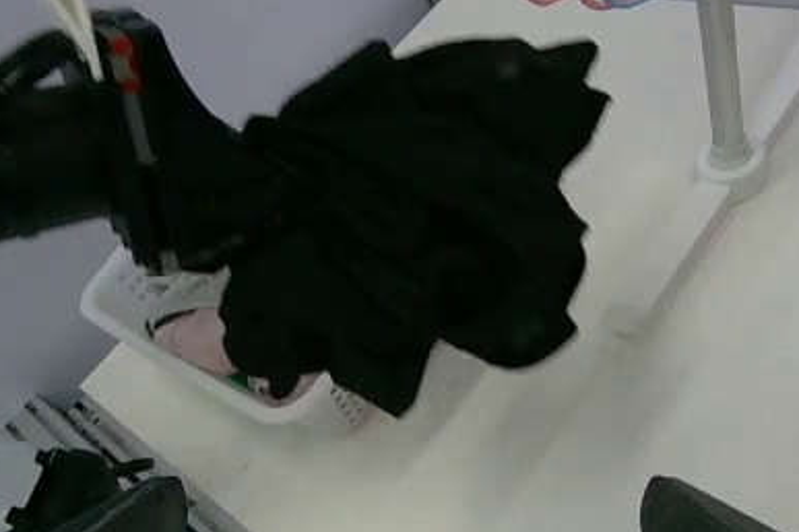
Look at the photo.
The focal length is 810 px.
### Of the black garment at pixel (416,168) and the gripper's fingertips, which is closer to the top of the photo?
The black garment at pixel (416,168) is closer to the top edge than the gripper's fingertips.

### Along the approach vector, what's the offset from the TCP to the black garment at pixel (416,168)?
I'd say 24.2 centimetres.

